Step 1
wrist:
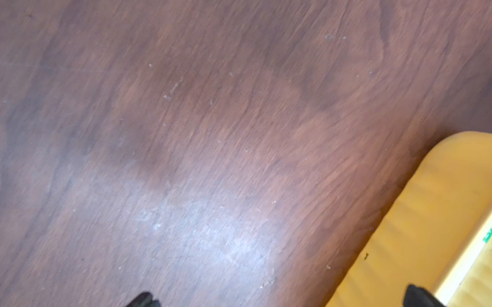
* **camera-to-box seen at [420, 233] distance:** 152 mm
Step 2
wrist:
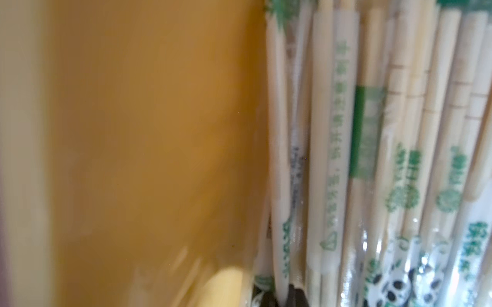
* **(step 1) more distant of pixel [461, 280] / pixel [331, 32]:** pixel [461, 280]
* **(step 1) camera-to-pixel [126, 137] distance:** 132 mm
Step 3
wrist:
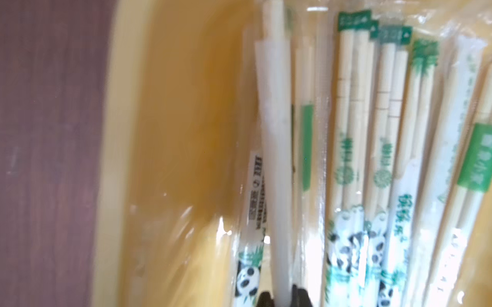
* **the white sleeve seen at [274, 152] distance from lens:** 91 mm
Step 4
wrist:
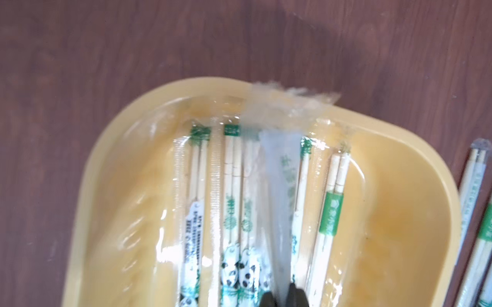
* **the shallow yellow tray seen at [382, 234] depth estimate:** 160 mm
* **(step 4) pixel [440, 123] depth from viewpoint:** 161 mm
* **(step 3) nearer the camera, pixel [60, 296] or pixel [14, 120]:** pixel [14, 120]
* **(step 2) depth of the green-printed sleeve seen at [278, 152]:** 86 mm
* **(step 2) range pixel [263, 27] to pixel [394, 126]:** 50 mm
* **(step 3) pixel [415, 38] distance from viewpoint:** 84 mm
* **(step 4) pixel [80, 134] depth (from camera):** 170 mm
